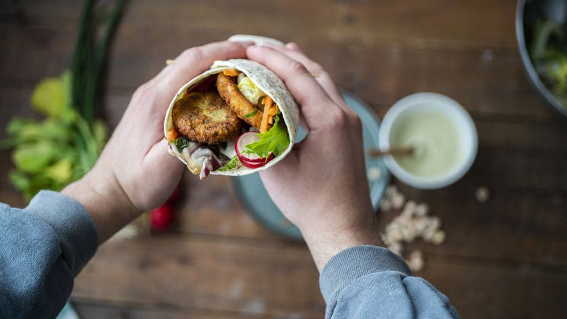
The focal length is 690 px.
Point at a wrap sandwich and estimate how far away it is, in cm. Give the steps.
Position in the image: (232, 118)
Edge pixels: (169, 147), (289, 93)
Apparent size = sqrt((289 - 169)^2 + (147 - 93)^2) = 132 px
Physical size: about 9.6 cm
Depth = focal length * physical size / apparent size = 690 * 9.6 / 132 = 50.2 cm
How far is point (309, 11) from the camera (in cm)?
77.0
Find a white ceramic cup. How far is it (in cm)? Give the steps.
Position in the image: (456, 120)
Edge pixels: (399, 100), (463, 174)
Apparent size = sqrt((463 - 399)^2 + (174 - 100)^2) = 98 px
Physical size: about 9.9 cm
Depth = focal length * physical size / apparent size = 690 * 9.9 / 98 = 69.7 cm
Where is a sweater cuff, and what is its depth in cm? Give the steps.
Position in the image: (357, 267)
Edge pixels: (319, 279), (397, 255)
Apparent size = sqrt((397 - 319)^2 + (279 - 255)^2) = 82 px
Physical size: about 6.2 cm
Depth = focal length * physical size / apparent size = 690 * 6.2 / 82 = 52.2 cm
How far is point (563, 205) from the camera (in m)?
0.756
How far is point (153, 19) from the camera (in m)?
0.781
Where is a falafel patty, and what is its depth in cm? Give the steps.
Position in the image: (205, 118)
Edge pixels: (172, 108), (240, 129)
Apparent size = sqrt((240 - 172)^2 + (129 - 108)^2) = 71 px
Physical size: about 5.1 cm
Depth = focal length * physical size / apparent size = 690 * 5.1 / 71 = 49.6 cm
